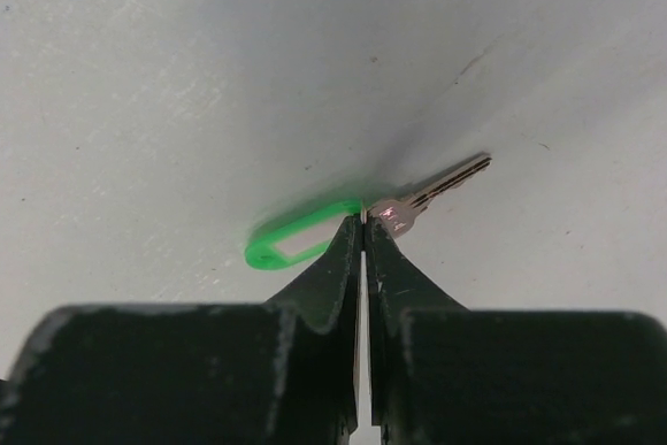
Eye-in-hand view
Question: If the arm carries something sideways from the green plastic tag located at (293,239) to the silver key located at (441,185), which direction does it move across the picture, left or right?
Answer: right

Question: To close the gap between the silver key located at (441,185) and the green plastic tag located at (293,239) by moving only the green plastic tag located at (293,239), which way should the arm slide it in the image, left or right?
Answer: right

